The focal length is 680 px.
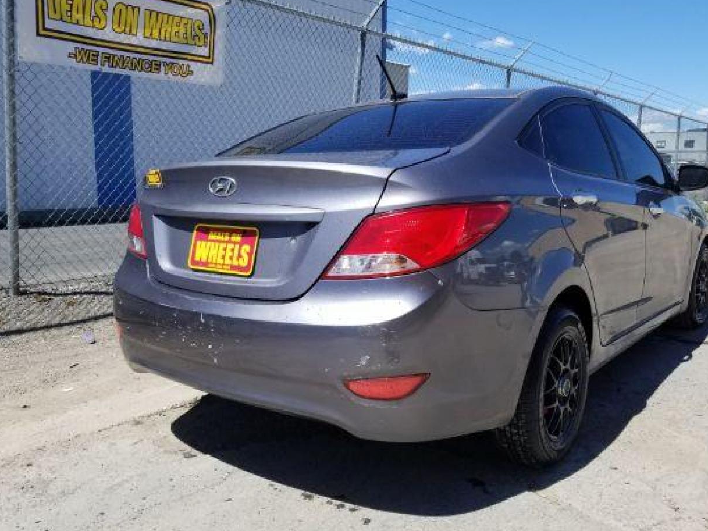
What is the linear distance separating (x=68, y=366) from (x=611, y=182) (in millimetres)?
3242

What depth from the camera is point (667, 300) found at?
4.28m

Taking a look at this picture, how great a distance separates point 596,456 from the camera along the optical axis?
3050 mm

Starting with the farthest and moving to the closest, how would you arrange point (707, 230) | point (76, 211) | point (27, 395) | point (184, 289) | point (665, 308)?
point (76, 211)
point (707, 230)
point (665, 308)
point (27, 395)
point (184, 289)

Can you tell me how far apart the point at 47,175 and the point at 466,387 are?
11890mm

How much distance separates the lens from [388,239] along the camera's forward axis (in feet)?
7.35

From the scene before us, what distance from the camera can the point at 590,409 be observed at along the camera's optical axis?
3.62m

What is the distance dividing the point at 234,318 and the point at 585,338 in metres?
1.63

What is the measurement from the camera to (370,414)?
7.48ft

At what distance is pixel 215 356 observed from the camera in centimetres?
246

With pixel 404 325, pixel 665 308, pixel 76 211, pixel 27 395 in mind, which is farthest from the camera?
pixel 76 211

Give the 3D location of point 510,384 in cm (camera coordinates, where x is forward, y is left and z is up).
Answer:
(250, -57, -43)

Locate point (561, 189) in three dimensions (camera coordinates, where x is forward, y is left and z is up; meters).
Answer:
(2.93, -0.88, 0.32)

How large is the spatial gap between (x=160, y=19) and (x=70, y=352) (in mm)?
2974

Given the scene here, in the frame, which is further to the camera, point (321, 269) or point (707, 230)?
point (707, 230)

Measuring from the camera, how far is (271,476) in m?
2.80

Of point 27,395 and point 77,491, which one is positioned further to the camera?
point 27,395

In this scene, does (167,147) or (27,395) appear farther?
(167,147)

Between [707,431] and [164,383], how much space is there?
2.82 m

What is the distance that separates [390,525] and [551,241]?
1.25 m

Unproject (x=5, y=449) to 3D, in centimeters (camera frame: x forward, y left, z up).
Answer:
(297, 155, -82)

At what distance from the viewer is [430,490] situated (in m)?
2.71

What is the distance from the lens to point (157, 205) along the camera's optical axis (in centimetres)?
282
